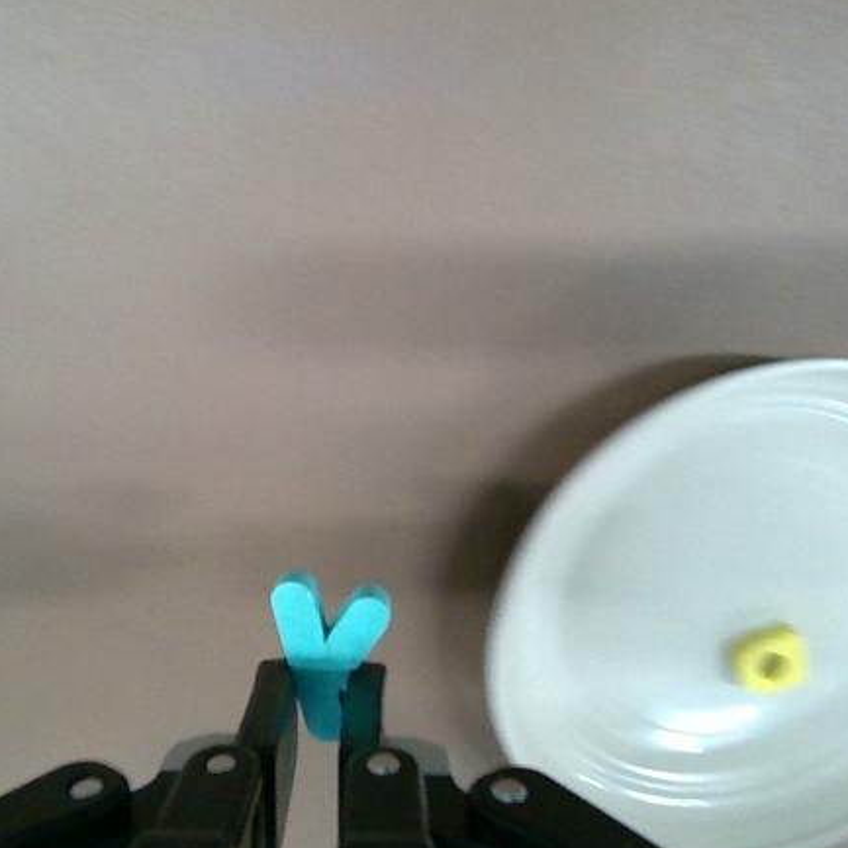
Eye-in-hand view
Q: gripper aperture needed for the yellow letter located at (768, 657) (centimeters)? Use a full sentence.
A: A gripper closing on the yellow letter located at (768, 657) needs an opening of about 2.8 centimeters.
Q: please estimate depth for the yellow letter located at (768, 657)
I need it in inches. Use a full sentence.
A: In camera coordinates, the yellow letter located at (768, 657) has a depth of 11.0 inches.
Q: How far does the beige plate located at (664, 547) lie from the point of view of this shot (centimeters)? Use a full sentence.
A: The range from the camera to the beige plate located at (664, 547) is 26.4 centimeters.
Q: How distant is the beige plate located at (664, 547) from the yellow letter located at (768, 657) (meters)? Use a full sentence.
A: The yellow letter located at (768, 657) and the beige plate located at (664, 547) sit about 0.065 meters from each other.
